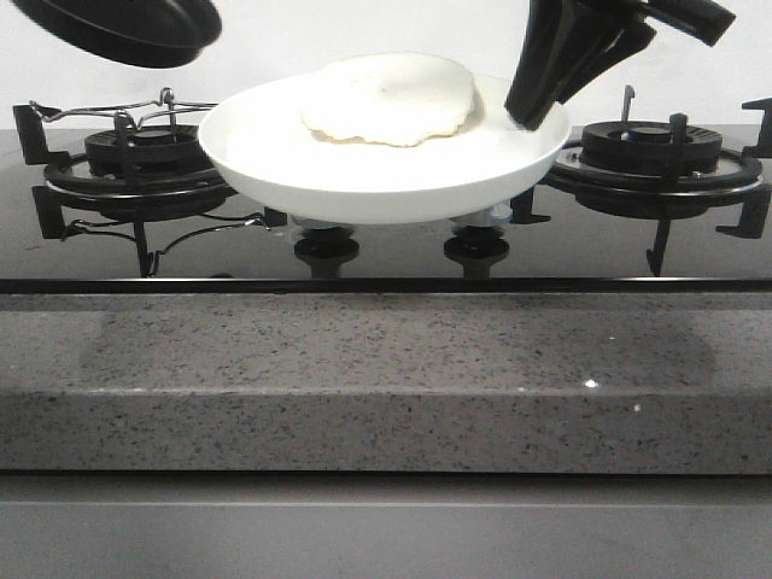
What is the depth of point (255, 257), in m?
0.855
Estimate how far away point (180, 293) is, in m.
0.311
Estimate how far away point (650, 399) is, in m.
0.230
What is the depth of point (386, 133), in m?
0.308
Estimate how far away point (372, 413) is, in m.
0.234
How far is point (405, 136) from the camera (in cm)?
30.8
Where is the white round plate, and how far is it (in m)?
(252, 132), 0.339 m
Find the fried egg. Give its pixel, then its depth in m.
(374, 99), 0.328 m
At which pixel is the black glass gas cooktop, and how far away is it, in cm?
(574, 253), 48.6 cm
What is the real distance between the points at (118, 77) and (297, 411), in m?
0.698
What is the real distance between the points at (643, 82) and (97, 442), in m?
0.756
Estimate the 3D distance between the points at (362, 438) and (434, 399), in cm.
3.4
